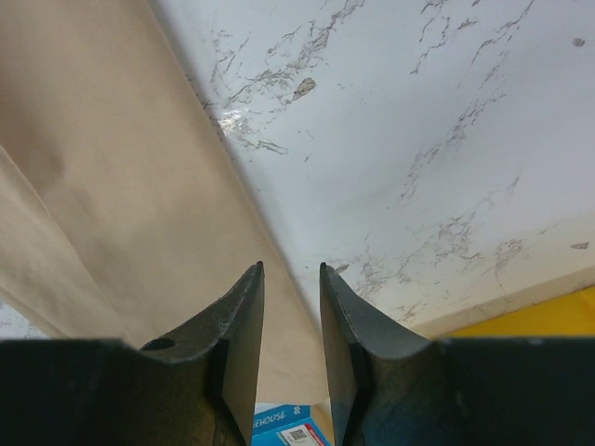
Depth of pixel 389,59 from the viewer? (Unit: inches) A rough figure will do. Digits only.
8
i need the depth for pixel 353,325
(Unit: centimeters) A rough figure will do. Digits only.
9
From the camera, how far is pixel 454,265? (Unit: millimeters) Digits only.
267
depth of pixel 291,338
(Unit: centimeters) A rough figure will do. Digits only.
30
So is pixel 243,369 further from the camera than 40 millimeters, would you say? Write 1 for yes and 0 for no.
1
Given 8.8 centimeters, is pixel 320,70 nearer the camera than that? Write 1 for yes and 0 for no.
0
